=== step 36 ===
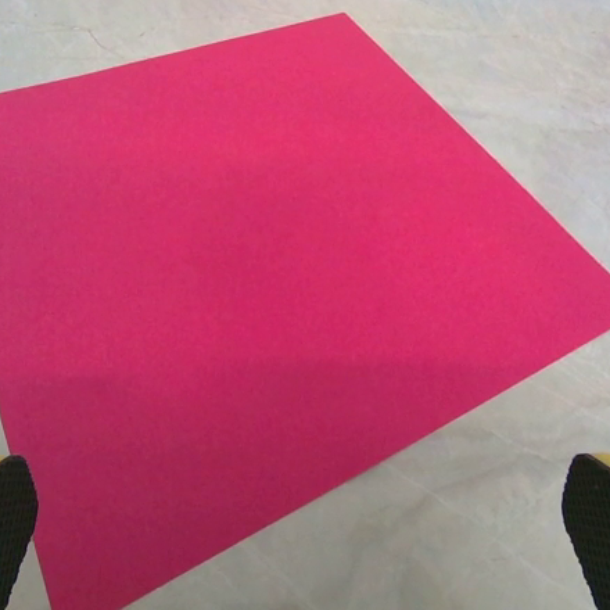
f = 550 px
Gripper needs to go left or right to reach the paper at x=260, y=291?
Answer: left
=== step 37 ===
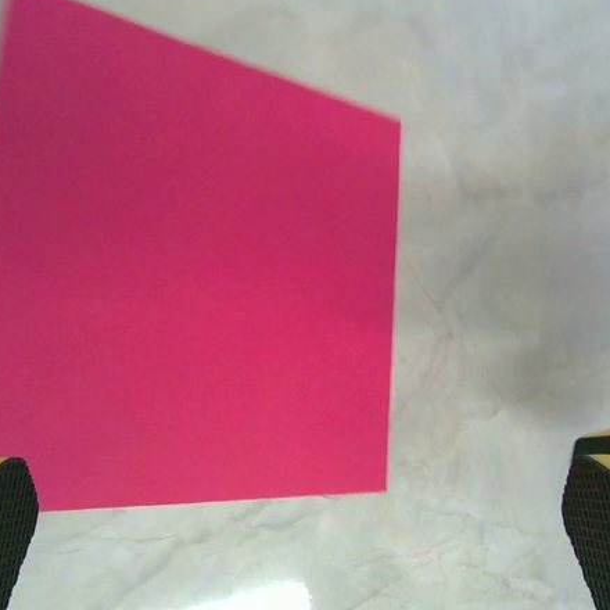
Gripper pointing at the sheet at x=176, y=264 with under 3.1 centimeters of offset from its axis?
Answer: Nope
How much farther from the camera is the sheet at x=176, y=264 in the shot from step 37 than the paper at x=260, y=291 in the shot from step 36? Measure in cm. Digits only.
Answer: 5.0
